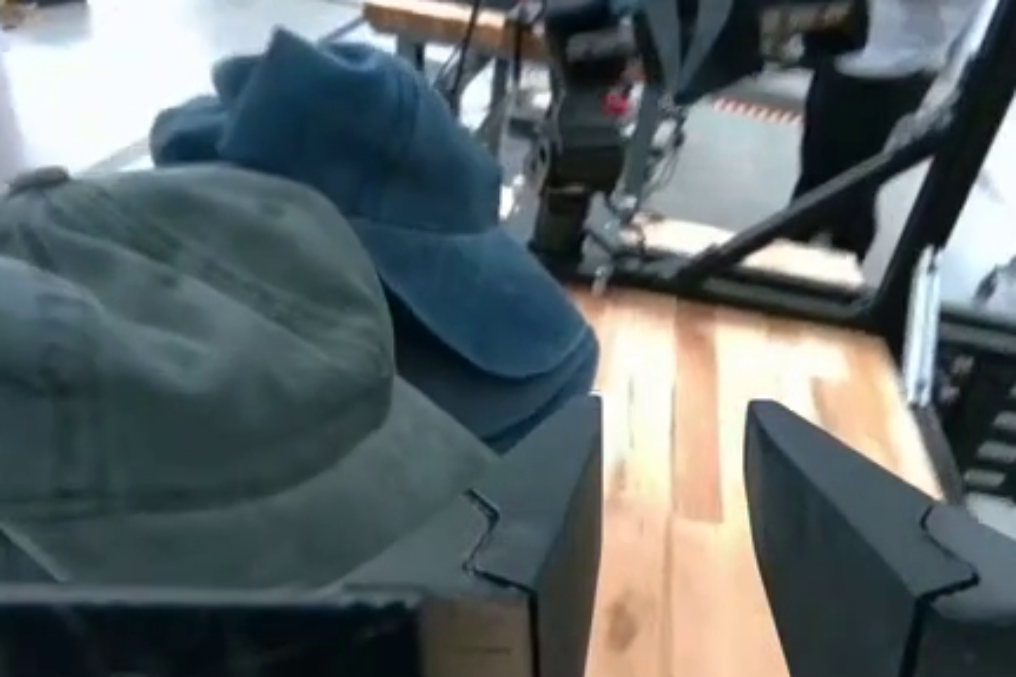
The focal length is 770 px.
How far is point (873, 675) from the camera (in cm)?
6.6
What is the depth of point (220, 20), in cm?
404.8
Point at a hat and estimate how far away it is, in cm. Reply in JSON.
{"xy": [342, 126], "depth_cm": 29.3}
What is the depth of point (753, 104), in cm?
382.9
